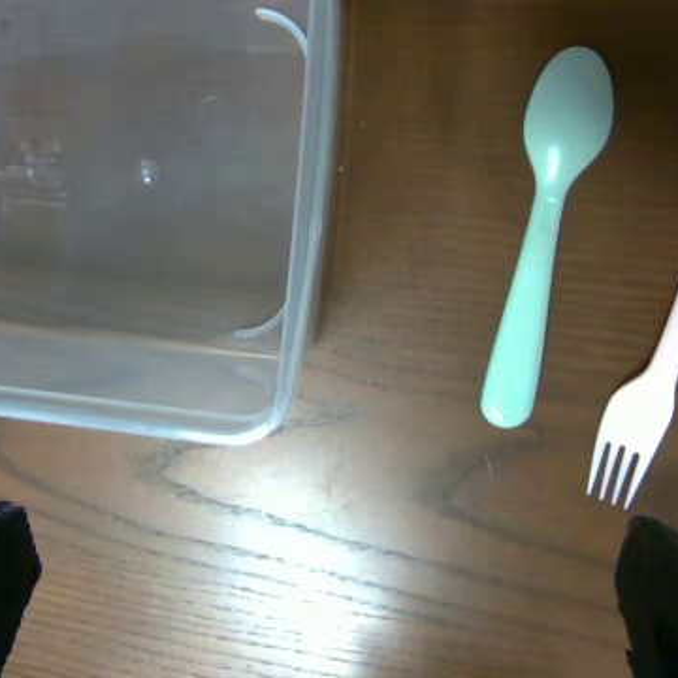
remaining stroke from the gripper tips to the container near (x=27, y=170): 22.8cm.
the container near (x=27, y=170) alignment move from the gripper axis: Left by 14.1cm, up by 2.2cm.
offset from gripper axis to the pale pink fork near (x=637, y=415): Right by 13.4cm, down by 6.5cm.
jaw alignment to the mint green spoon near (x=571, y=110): Right by 10.0cm, up by 5.3cm.
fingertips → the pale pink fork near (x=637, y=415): 21.0cm.
